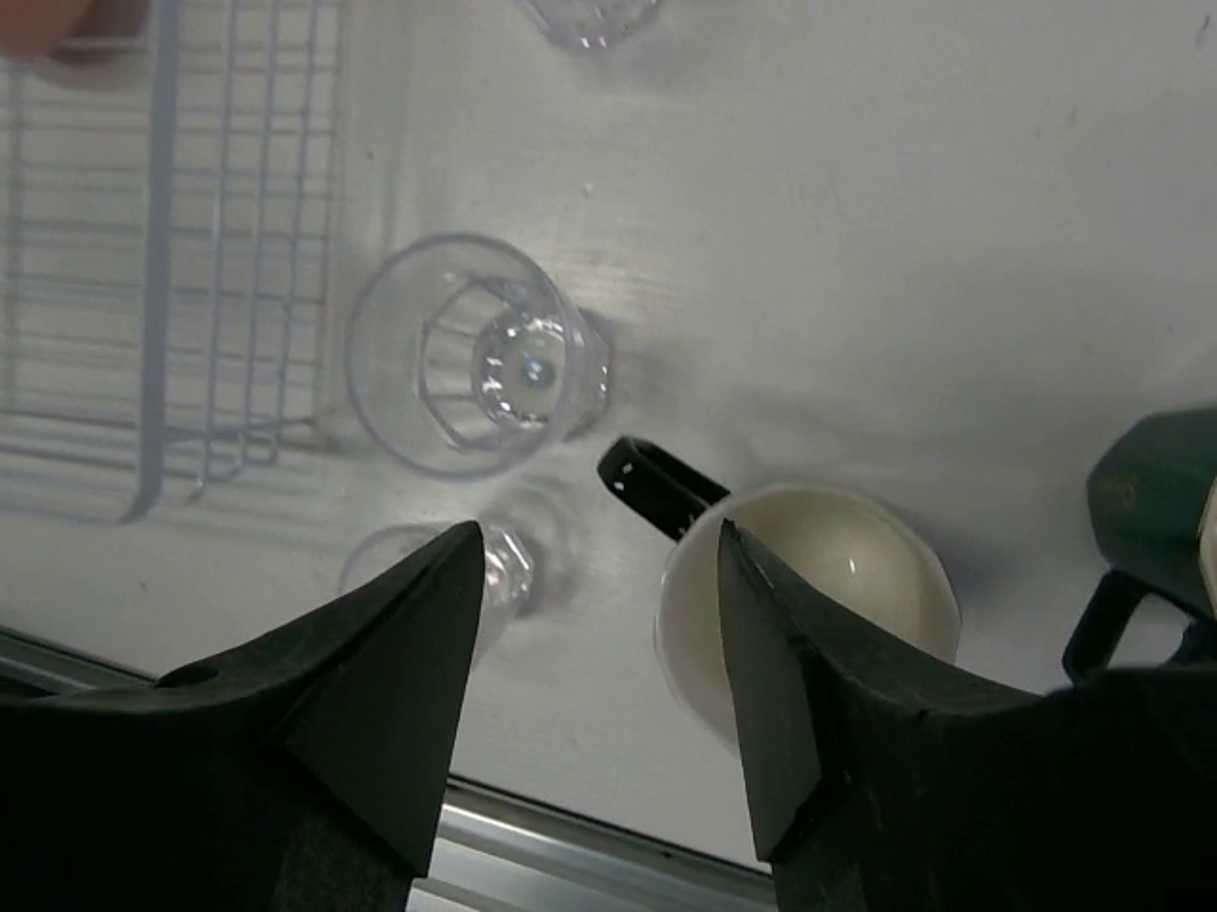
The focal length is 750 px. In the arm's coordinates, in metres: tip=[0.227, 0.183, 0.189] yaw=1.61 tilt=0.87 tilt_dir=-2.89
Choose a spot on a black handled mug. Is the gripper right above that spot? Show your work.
Black handled mug: pixel (1151, 485)
Where the gripper would land: (671, 506)
Offset right in the picture ≈ 0.141 m
Offset up in the picture ≈ 0.007 m
Picture right, in the arm's axes = (cos(yaw), sin(yaw)) = (cos(1.61), sin(1.61)) = (-0.039, 0.999)
Picture up, in the arm's axes = (-sin(yaw), cos(yaw)) = (-0.999, -0.039)
Move = offset right · picture right + offset up · picture up = 0.141 · (-0.039, 0.999) + 0.007 · (-0.999, -0.039) = (-0.012, 0.141) m
New position = tip + move = (0.227, 0.183) + (-0.012, 0.141) = (0.215, 0.324) m
Length of the move = √((-0.012)² + 0.141²) = 0.142 m
Lined up (within 0.02 m)? 0.142 ≥ 0.02, so no
